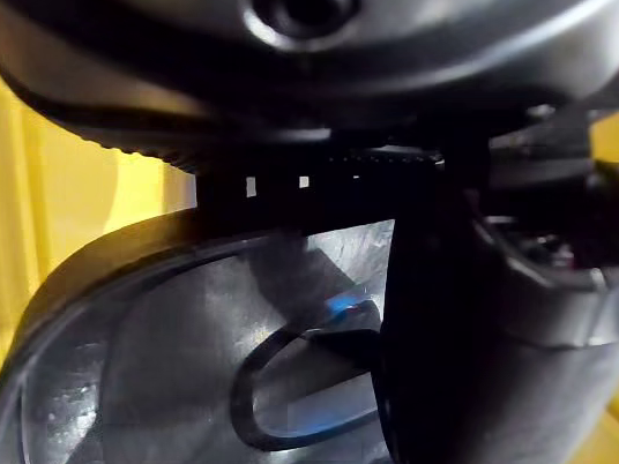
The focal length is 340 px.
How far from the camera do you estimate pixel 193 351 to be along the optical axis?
10.3 cm

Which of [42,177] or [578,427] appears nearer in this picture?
[578,427]

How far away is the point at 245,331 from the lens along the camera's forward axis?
0.106m

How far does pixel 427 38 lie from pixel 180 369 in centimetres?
10.4

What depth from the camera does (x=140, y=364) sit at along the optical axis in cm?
9.7

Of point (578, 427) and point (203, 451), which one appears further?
point (203, 451)

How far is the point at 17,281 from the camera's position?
7.16 inches

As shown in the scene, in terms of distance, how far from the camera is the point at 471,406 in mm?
65

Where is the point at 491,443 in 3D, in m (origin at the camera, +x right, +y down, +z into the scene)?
(0.035, 0.040, 0.066)

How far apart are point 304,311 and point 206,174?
0.170ft

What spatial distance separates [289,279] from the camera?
0.105 meters

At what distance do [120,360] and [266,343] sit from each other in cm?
4.2

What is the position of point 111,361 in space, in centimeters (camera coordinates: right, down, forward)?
(-5.4, 3.6, 9.3)

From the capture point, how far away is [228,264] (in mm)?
97

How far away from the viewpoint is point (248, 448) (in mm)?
124

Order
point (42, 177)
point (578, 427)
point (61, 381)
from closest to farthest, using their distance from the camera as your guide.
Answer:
point (578, 427) → point (61, 381) → point (42, 177)

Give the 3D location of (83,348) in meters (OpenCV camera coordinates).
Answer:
(-0.057, 0.029, 0.085)

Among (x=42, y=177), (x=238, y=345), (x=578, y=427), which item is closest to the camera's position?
(x=578, y=427)

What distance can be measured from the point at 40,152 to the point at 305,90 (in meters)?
0.168

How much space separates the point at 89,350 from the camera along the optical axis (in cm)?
8.7

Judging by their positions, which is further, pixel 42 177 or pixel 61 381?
pixel 42 177

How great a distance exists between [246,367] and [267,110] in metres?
0.089

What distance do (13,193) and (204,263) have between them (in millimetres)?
141
